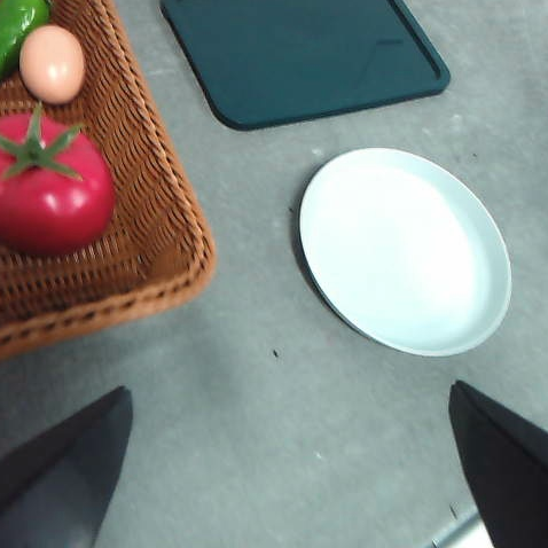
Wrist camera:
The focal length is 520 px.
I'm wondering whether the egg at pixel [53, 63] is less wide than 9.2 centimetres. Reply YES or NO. YES.
